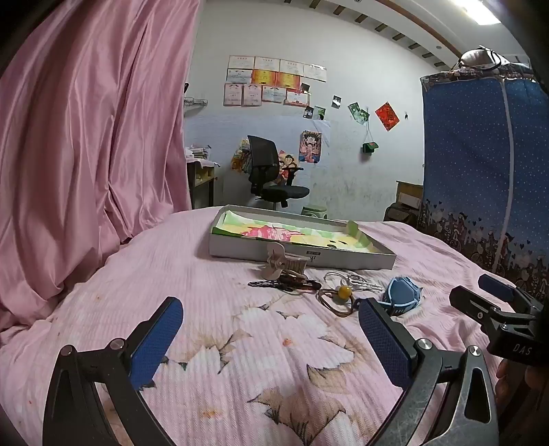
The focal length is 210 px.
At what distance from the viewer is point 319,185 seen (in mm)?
2366

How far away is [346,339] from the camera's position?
0.158 meters

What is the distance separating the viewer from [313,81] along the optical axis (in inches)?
76.08

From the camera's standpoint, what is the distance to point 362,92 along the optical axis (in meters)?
2.028

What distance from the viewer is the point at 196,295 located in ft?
0.657

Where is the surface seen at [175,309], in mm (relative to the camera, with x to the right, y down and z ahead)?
(-49, 37, 97)

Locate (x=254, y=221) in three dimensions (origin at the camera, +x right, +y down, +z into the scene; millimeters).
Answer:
(-43, -45, 544)

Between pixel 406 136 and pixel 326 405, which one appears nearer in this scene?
pixel 326 405

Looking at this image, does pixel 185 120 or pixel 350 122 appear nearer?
pixel 185 120

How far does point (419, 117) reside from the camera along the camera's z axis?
2.203 m

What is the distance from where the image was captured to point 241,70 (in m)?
1.791

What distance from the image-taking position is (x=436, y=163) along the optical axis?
1.072 metres

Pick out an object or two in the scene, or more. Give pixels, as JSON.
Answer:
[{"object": "bead cord", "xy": [340, 295]}]

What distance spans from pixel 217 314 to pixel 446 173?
1.548 metres

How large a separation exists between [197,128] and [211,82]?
1.881ft

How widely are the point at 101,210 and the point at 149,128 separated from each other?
71.0cm

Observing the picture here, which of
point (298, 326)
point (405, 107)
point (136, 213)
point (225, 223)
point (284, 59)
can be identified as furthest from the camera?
point (405, 107)

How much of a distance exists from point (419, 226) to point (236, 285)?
158.1 cm
